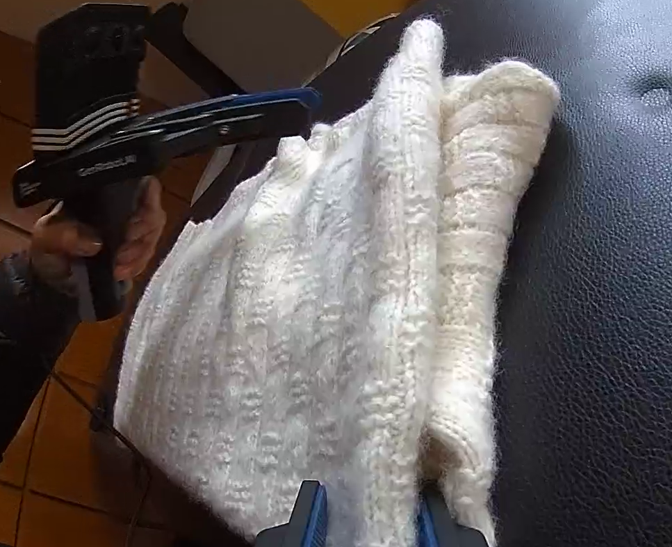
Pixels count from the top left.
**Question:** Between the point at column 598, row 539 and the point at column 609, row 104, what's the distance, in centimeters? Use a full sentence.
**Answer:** The direct distance between the point at column 598, row 539 and the point at column 609, row 104 works out to 15.3 centimeters.

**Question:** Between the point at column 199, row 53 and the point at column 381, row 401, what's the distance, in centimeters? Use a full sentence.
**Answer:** The direct distance between the point at column 199, row 53 and the point at column 381, row 401 works out to 141.7 centimeters.

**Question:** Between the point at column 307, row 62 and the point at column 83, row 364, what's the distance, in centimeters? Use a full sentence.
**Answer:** The direct distance between the point at column 307, row 62 and the point at column 83, row 364 works out to 110.8 centimeters.

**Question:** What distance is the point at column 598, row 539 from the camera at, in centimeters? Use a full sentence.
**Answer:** The point at column 598, row 539 sits 7.2 centimeters from the camera.

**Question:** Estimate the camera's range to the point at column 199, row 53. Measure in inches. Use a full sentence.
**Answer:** The estimated depth of the point at column 199, row 53 from the camera is 47.8 inches.

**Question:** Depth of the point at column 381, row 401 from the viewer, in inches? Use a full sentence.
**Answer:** The point at column 381, row 401 has a depth from the camera of 4.6 inches.

